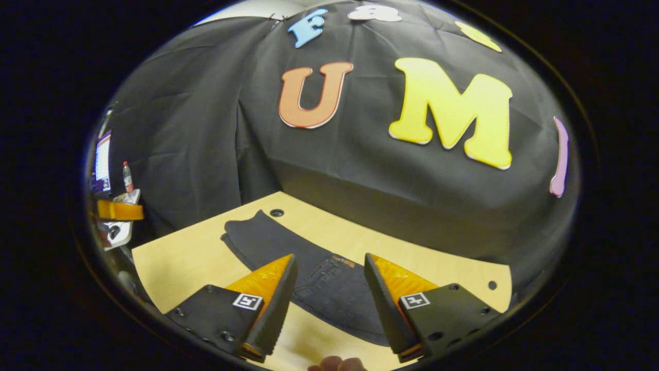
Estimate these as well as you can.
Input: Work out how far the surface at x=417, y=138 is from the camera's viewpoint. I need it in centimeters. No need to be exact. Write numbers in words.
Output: thirty-eight centimetres
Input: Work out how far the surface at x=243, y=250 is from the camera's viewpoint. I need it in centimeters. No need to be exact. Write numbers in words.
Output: thirty-five centimetres
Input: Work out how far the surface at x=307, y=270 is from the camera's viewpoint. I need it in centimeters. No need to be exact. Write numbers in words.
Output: thirty-one centimetres
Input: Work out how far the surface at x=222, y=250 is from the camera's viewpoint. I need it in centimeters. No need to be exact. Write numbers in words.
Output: thirty-four centimetres
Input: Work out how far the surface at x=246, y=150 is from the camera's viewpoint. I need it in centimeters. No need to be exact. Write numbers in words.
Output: sixty-eight centimetres
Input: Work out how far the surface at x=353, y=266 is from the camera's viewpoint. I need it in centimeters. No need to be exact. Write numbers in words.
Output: thirty-four centimetres
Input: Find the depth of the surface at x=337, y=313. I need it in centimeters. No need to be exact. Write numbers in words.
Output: twenty-two centimetres
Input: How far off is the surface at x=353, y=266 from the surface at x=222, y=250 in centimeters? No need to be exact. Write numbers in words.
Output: thirty-four centimetres
